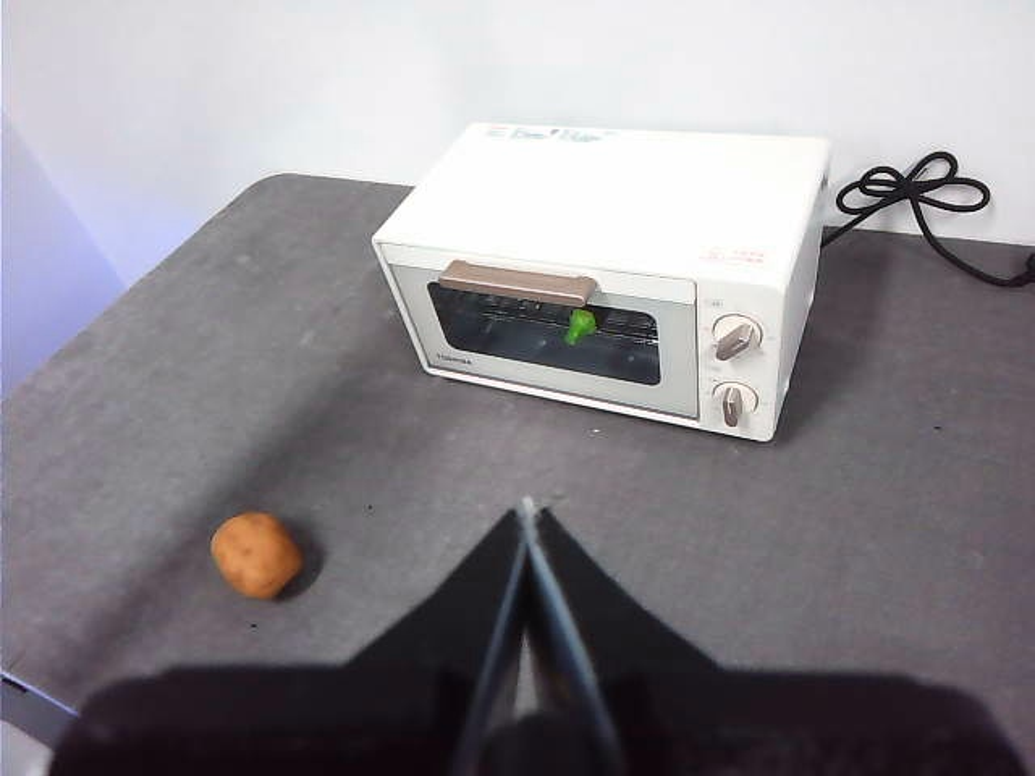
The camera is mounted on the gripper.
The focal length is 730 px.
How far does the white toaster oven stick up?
203 millimetres
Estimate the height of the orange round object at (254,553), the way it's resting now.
55 millimetres
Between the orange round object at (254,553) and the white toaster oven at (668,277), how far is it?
414 millimetres
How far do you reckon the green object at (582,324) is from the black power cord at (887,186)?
410 millimetres
